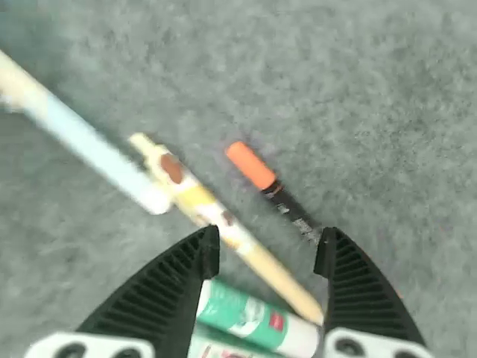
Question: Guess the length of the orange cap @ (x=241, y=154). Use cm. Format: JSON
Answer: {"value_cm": 3.0}

